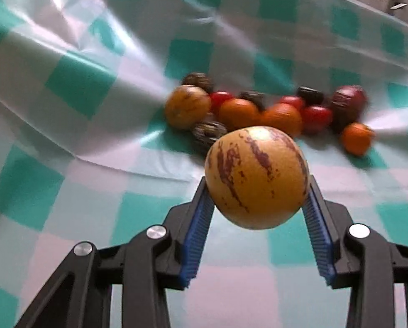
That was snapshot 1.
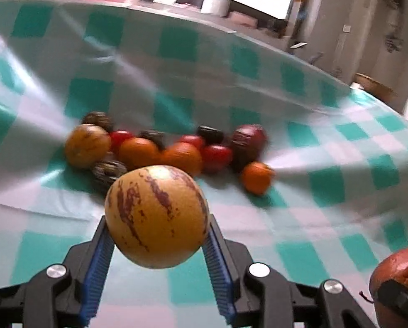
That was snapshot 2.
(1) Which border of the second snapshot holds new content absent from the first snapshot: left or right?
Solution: Right
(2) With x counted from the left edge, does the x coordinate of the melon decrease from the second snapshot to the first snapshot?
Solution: No
